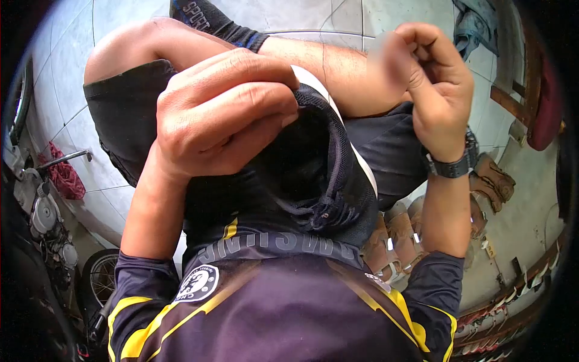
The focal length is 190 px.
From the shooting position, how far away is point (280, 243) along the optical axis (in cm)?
22.0

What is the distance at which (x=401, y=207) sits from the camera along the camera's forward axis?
1.973 feet

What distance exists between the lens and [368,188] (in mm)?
227

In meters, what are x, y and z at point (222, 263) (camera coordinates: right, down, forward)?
(-0.072, 0.096, 0.179)

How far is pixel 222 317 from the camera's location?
0.114 metres

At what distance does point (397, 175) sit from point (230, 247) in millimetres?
265

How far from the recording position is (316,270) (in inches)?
6.44

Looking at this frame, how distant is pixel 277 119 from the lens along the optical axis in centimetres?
12.7

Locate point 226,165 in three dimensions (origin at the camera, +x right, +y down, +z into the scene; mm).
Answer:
(-45, -7, 131)

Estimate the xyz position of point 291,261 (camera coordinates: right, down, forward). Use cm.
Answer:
(0.3, 8.3, 17.0)

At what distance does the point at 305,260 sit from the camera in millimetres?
174

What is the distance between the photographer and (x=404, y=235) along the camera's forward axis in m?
0.543

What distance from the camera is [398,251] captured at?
549 millimetres

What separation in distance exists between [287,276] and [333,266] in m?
0.051
